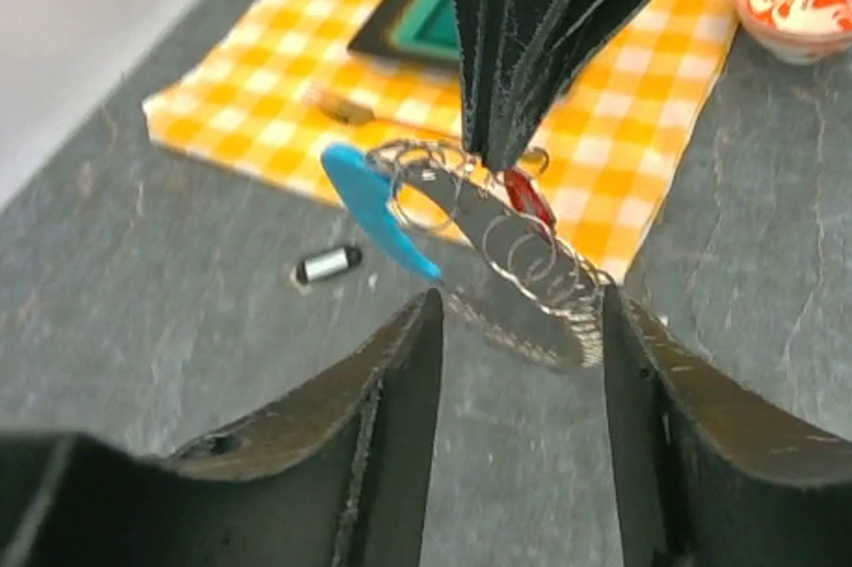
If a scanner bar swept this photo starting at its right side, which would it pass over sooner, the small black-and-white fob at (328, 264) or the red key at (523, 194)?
the red key
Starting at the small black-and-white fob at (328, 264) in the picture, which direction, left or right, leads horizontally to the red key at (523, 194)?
right
